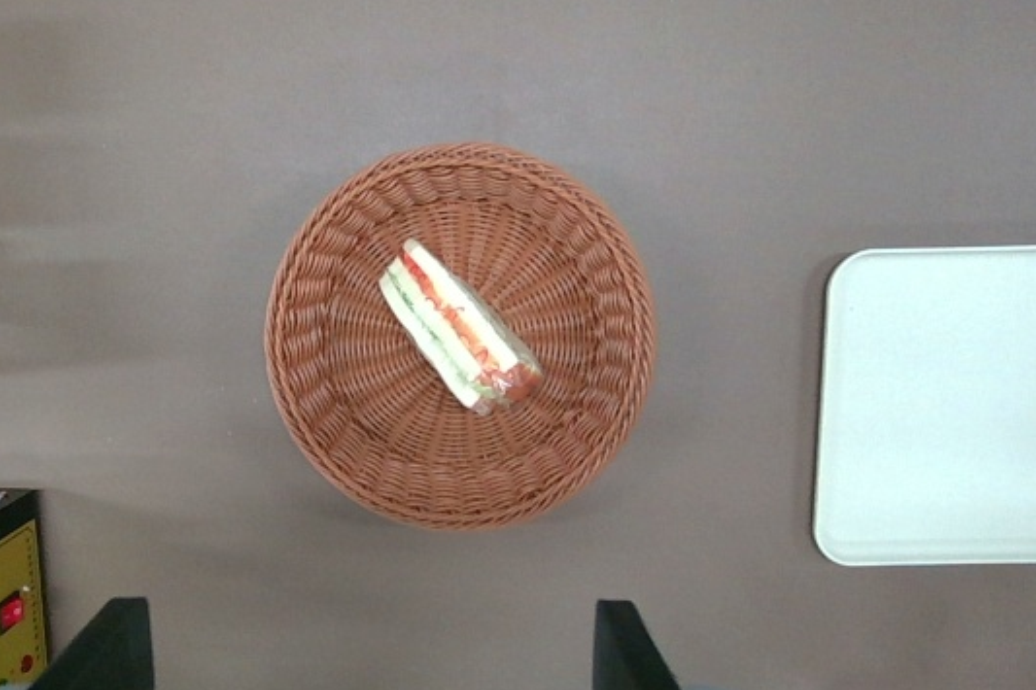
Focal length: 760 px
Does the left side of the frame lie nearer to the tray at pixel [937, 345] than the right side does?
No

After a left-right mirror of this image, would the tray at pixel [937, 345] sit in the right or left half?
Left

